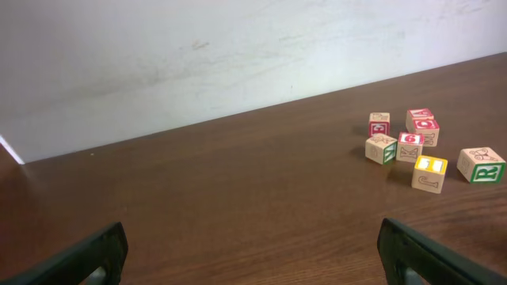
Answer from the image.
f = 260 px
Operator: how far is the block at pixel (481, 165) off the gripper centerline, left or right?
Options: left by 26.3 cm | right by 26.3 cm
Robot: right by 26.3 cm
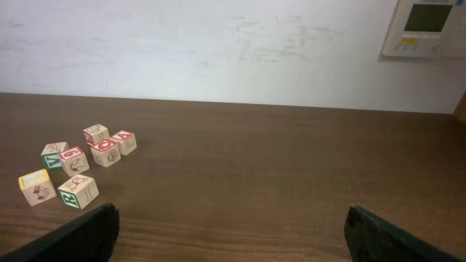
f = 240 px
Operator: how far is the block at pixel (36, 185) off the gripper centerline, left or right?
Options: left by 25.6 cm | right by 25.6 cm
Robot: left by 25.6 cm
